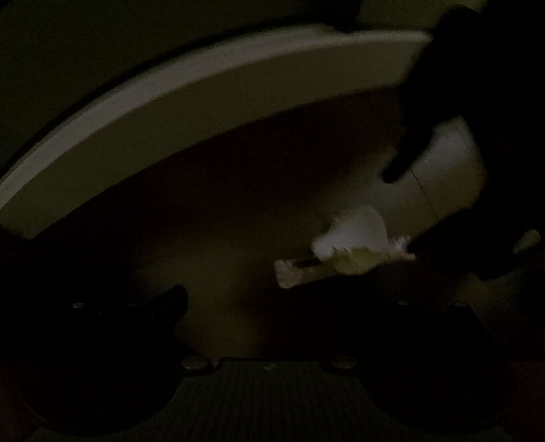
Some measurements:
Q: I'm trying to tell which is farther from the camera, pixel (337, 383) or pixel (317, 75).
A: Pixel (317, 75)
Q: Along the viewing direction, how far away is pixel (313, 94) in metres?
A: About 0.298 metres
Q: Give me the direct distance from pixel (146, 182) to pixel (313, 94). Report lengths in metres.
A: About 0.244 metres
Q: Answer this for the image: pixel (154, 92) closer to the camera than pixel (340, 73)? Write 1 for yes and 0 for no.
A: 1
